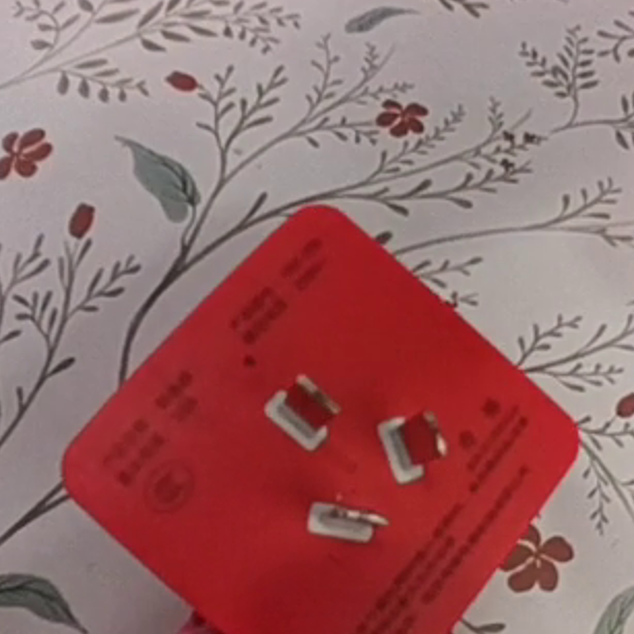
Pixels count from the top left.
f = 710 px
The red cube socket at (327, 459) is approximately 5.8 centimeters in width.
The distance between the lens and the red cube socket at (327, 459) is 9.9 centimeters.
